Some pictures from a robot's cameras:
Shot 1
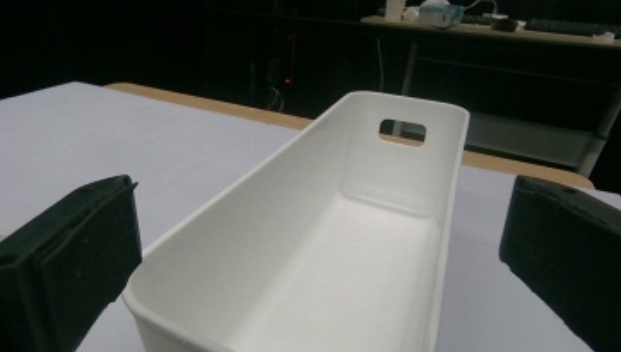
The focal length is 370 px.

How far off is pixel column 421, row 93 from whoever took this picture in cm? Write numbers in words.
One hundred seventy-five centimetres
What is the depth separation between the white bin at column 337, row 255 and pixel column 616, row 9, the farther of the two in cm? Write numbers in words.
One hundred fifteen centimetres
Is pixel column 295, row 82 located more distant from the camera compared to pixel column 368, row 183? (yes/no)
Yes
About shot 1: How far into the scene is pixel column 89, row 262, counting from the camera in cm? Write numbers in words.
Seven centimetres
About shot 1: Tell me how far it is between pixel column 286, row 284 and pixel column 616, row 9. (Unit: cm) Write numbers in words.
One hundred seventy-seven centimetres
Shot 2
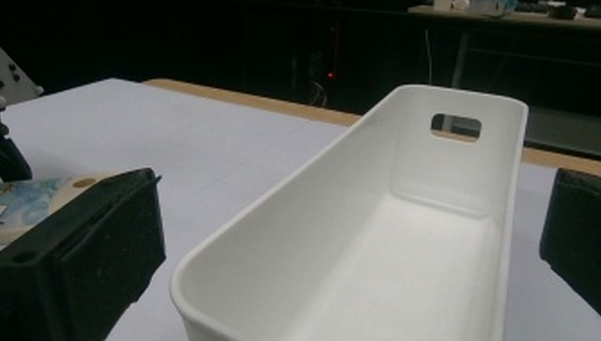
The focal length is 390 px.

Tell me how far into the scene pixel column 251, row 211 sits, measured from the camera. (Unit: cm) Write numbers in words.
Sixteen centimetres
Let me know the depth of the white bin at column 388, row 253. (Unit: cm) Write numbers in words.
Twenty-eight centimetres
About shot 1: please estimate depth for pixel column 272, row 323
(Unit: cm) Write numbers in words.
Twenty-two centimetres
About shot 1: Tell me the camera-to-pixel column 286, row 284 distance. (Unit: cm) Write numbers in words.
Twenty-five centimetres
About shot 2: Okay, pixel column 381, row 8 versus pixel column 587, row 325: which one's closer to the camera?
Pixel column 587, row 325
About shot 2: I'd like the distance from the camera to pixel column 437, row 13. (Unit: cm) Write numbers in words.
One hundred twelve centimetres
